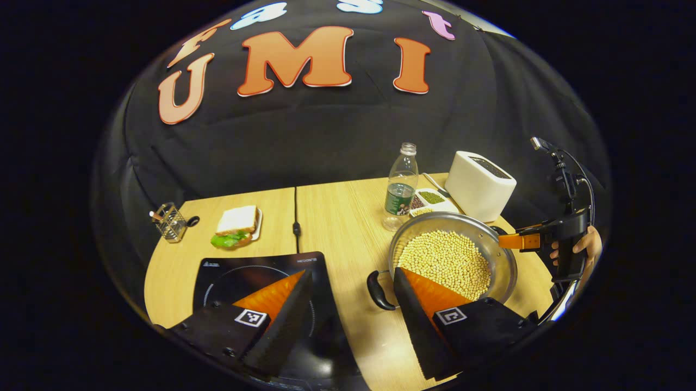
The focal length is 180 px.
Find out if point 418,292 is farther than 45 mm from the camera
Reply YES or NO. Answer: YES.
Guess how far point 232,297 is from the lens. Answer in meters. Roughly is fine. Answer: About 0.20 m.
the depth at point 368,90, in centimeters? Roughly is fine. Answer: About 44 cm.
